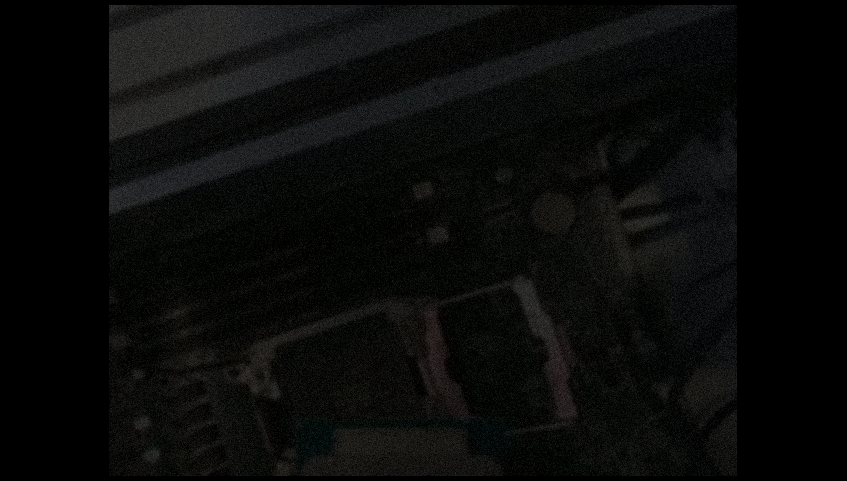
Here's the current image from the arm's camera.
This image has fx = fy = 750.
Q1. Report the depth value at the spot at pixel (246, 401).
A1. 13.0 in

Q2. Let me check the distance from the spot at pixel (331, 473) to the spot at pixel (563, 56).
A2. 4.8 in

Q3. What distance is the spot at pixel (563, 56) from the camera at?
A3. 7.9 in

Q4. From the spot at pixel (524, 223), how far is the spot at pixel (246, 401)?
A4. 5.9 in

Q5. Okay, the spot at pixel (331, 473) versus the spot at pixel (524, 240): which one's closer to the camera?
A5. the spot at pixel (331, 473)

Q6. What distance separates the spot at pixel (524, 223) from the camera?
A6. 13.6 in

